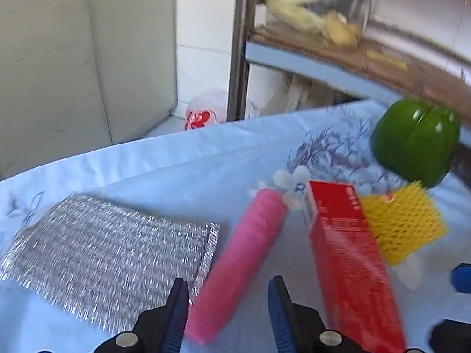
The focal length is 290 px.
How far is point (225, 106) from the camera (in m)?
0.90
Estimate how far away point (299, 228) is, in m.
0.20
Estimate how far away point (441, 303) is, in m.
0.17
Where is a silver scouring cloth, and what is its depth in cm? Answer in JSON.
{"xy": [109, 262], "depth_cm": 16.1}
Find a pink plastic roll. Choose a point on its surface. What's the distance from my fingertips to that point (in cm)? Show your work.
Where the fingertips would meet: pixel (229, 288), depth ≈ 13.1 cm
Pink plastic roll: pixel (228, 281), depth ≈ 15.4 cm
Forward = object depth - fingertip depth = 15.4 - 13.1 = 2.3 cm
Right of the fingertips ≈ 0.0 cm
Down from the fingertips ≈ 0.2 cm
Straight-line distance = sqrt(forward^2 + right^2 + down^2) = sqrt(2.3^2 + 0.0^2 + 0.2^2) = 2.3 cm
